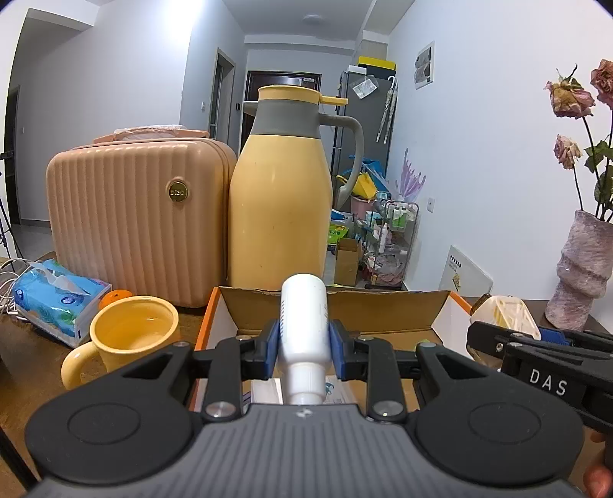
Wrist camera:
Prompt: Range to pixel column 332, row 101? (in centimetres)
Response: 32.8 centimetres

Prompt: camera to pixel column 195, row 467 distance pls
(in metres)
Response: 0.039 metres

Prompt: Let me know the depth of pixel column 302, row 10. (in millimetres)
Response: 2575 millimetres

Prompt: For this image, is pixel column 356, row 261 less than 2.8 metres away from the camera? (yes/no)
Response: yes

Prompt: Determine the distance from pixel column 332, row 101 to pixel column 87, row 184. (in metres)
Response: 0.354 metres

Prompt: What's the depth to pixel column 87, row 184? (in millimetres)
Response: 305 millimetres

